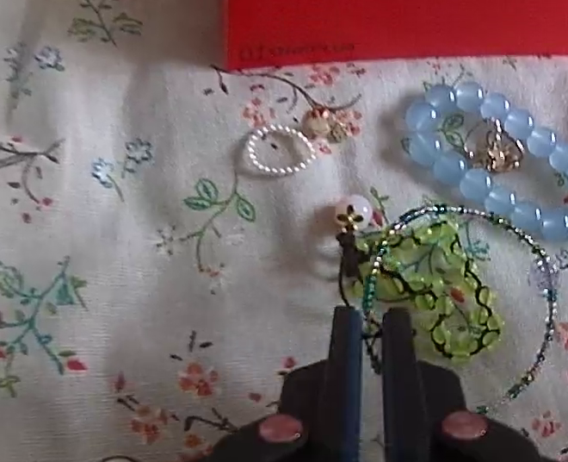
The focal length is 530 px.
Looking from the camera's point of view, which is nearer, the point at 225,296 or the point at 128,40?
the point at 225,296

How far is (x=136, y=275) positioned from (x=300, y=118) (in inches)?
2.96

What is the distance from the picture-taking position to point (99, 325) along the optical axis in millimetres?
144

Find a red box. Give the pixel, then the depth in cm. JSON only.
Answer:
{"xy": [435, 11], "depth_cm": 16.5}

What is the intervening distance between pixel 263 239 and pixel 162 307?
0.037 m

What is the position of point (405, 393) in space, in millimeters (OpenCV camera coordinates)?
(21, 29, 89)

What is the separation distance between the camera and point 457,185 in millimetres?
175

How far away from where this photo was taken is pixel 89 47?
0.173 metres

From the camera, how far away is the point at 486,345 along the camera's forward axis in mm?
152

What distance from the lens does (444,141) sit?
179mm

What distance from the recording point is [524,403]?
14.4 centimetres

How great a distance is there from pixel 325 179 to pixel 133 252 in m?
0.065

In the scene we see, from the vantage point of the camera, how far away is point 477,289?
0.160 m

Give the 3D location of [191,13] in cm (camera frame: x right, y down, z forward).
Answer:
(-3.7, -8.1, 18.6)

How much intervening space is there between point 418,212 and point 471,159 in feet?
0.099

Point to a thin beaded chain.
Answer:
(542, 304)

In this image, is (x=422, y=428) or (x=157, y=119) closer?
(x=422, y=428)

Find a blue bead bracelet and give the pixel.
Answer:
(478, 175)

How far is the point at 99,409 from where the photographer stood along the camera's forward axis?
0.135 meters

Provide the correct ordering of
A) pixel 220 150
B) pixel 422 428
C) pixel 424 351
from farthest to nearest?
pixel 220 150, pixel 424 351, pixel 422 428
